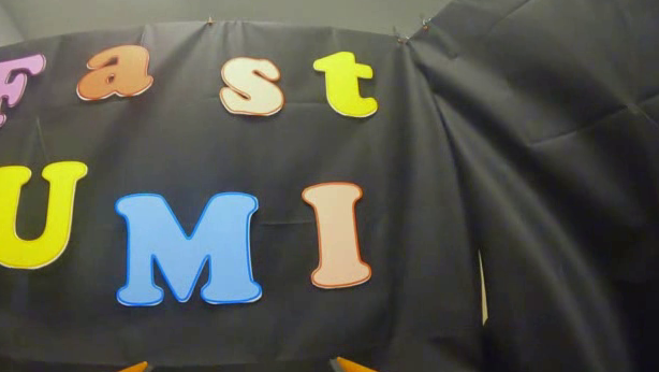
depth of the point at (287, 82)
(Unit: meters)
It's 0.955 meters away.
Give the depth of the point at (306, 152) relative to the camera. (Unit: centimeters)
86.9 centimeters.
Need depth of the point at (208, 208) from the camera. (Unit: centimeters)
About 74.4 centimeters.
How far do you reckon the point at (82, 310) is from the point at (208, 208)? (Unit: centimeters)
The distance is about 40.2 centimeters.
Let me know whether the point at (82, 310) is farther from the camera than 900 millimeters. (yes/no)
no
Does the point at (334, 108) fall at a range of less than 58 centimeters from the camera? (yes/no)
no
